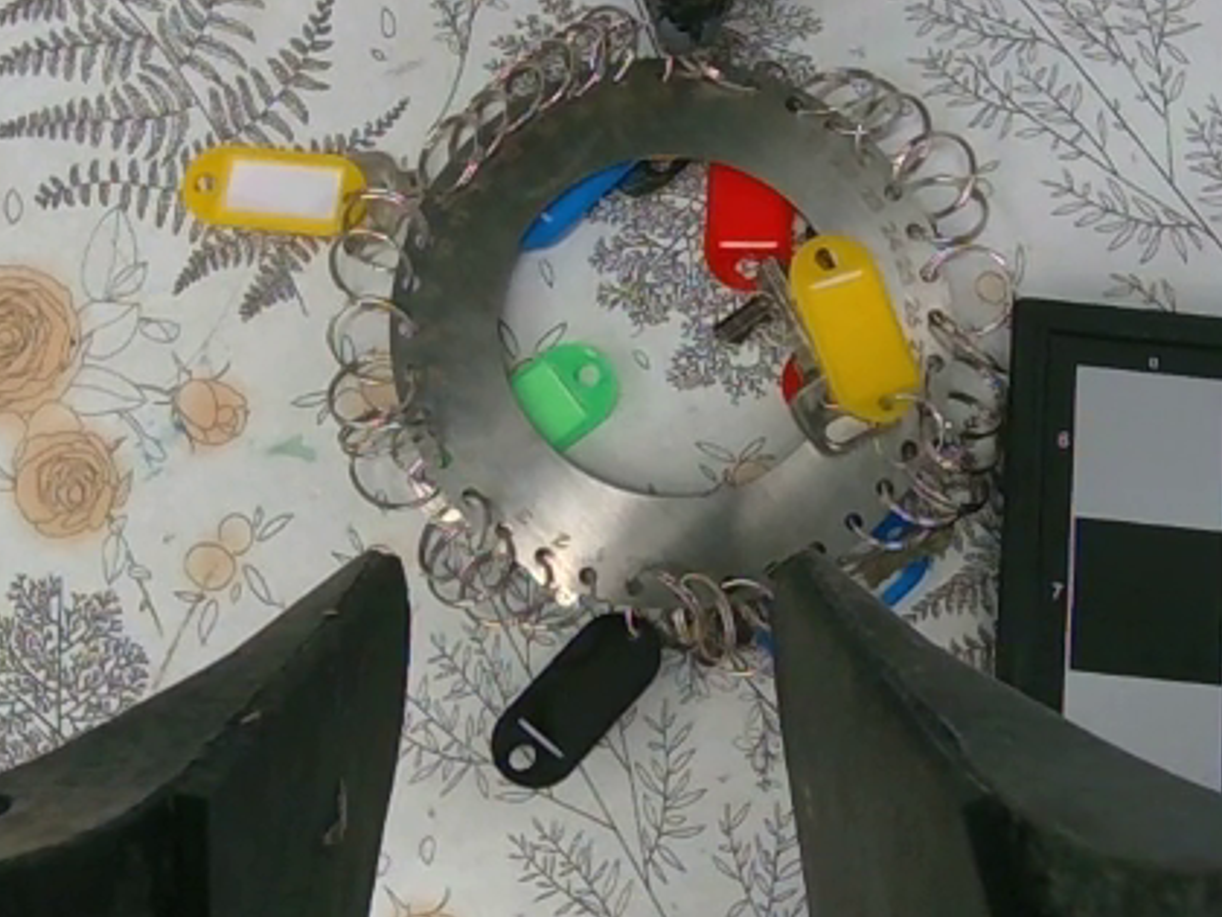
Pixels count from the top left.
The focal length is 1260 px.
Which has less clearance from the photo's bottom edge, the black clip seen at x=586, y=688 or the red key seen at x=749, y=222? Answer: the black clip
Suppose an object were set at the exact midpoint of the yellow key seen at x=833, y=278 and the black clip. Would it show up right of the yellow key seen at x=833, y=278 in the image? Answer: no
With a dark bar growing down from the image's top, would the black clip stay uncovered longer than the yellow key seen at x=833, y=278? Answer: yes
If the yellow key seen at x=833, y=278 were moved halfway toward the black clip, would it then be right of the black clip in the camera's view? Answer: yes
